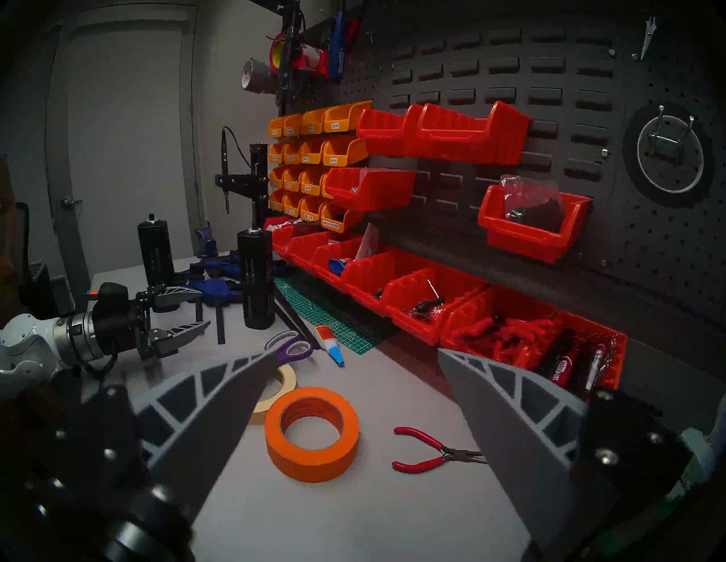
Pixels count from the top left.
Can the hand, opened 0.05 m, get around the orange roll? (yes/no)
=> No.
